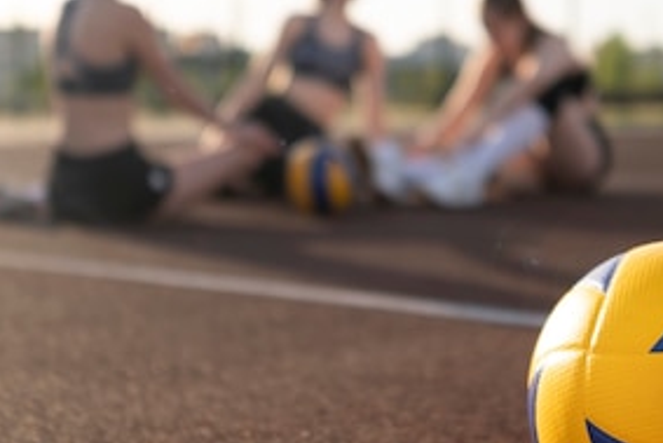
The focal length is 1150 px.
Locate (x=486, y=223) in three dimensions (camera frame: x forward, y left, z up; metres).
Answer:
(6.68, -0.90, -0.01)

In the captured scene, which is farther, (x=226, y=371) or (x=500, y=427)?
(x=226, y=371)

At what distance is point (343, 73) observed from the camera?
26.0 ft

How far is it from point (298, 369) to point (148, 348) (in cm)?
60

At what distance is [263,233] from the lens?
659cm

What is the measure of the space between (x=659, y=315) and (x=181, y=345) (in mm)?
2118

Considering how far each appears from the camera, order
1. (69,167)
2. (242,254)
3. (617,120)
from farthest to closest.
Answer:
1. (617,120)
2. (69,167)
3. (242,254)

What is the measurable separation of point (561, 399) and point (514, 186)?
6420mm

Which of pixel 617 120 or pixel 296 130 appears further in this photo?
pixel 617 120

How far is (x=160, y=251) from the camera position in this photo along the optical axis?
588cm

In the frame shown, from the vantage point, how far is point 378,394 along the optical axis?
301 centimetres

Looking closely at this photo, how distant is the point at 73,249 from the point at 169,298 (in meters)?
1.66

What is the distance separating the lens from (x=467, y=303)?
4.26m

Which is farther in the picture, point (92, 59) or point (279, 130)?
point (279, 130)

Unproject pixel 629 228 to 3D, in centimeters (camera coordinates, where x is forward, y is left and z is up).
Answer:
(624, -163, -4)

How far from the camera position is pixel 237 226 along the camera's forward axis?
6.98 metres

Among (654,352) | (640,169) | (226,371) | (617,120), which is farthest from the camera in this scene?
(617,120)

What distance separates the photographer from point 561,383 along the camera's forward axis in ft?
6.27

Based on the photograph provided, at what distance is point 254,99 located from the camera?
26.0 ft

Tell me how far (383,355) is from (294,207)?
4.37 metres

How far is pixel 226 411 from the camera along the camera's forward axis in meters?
2.92

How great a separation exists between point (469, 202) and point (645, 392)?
5892 mm

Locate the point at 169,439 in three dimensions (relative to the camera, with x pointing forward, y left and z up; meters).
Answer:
(2.70, 0.37, -0.50)
